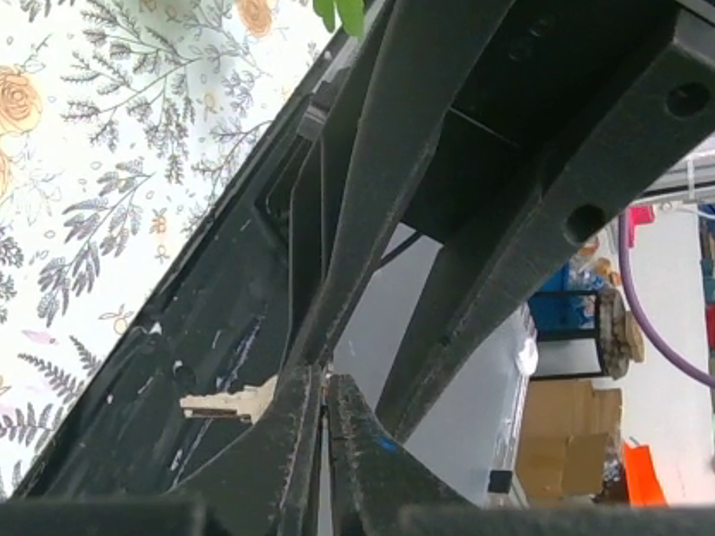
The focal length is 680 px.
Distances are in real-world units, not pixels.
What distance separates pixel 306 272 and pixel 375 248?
0.042 metres

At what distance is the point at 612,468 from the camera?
2.109 m

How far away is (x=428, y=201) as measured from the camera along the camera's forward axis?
20.0 cm

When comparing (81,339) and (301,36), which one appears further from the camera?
(301,36)

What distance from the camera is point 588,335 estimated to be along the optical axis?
246.1 cm

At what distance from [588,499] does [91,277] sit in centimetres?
195.3

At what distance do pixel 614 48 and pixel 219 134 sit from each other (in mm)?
315

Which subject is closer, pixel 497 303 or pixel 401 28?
pixel 401 28

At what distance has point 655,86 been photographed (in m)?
0.136

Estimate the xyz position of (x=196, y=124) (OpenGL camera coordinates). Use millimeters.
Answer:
(-97, 86, -408)

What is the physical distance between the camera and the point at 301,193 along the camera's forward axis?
0.207m

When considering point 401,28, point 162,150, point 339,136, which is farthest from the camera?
point 162,150

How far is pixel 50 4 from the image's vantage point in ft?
1.063

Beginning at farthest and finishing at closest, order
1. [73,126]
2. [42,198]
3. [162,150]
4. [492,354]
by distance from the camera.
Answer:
[492,354], [162,150], [73,126], [42,198]

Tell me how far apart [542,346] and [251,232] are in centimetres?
232.6

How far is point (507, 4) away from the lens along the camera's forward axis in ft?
0.436

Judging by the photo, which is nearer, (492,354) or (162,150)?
(162,150)

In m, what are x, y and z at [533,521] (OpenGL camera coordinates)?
(0.009, -0.013, -0.033)

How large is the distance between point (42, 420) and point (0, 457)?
24 mm

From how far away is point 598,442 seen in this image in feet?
6.977

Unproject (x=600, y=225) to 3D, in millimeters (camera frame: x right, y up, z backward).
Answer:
(56, 9, -157)

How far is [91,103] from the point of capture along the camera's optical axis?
339 millimetres
